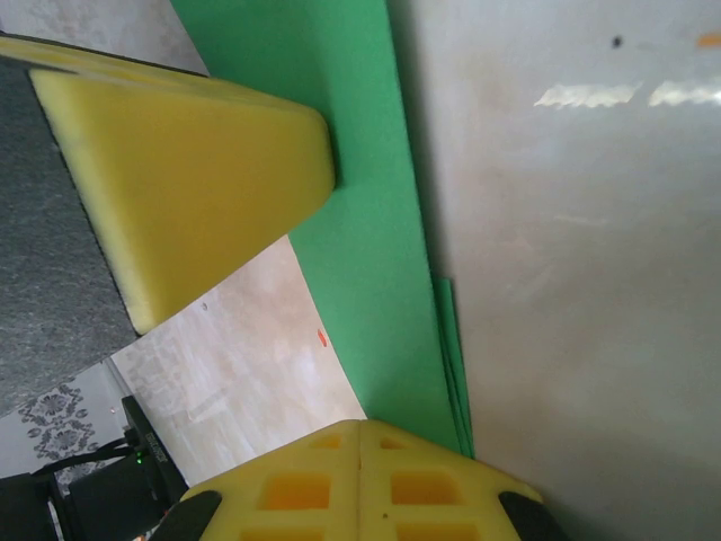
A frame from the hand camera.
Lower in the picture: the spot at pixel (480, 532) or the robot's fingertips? the spot at pixel (480, 532)
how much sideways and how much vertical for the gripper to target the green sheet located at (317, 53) 7 millimeters to the left, 74 millimeters up
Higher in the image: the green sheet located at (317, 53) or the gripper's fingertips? the green sheet located at (317, 53)
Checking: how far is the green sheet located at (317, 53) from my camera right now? 69 millimeters
